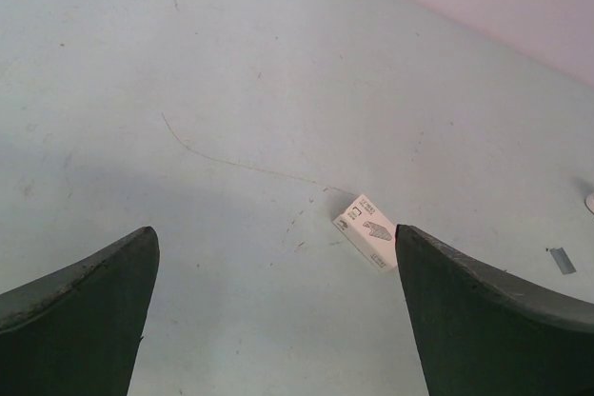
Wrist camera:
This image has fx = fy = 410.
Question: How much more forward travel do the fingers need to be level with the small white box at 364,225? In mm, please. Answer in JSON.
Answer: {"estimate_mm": 90}

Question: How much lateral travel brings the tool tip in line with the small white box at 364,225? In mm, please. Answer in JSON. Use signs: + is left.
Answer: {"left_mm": -63}

